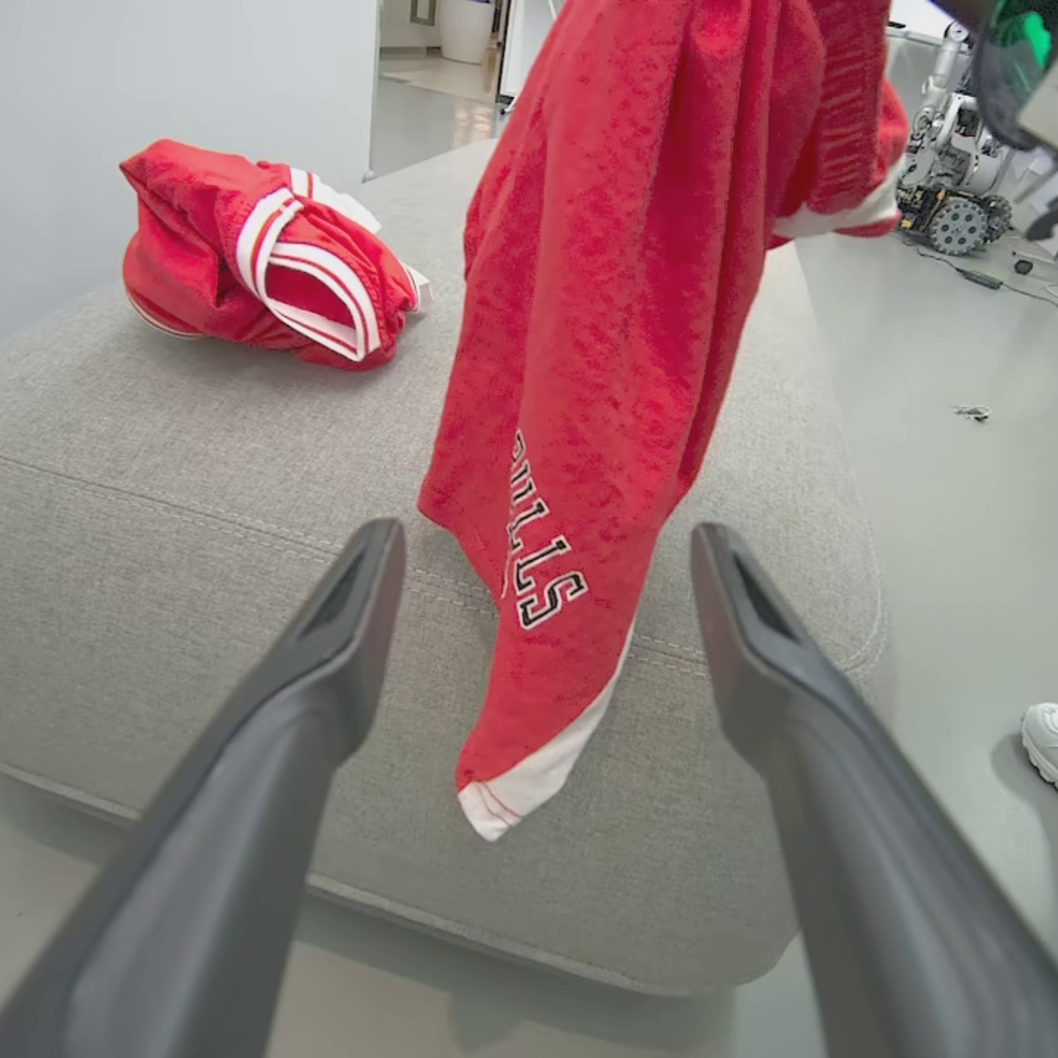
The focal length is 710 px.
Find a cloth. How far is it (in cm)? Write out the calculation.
Position in the image: (260, 266)
Edges: (137, 230), (424, 292)
Apparent size = √((424 - 137)² + (292 - 230)²) = 294 px
Real size ≈ 14.3 cm
Distance from the camera = focal length · real size / apparent size = 710 · 14.3 / 294 = 34.5 cm
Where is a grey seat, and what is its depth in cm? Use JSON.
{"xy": [135, 472], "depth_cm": 34.3}
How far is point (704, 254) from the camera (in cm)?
18.5
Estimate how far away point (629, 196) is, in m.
0.177
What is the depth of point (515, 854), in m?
0.355
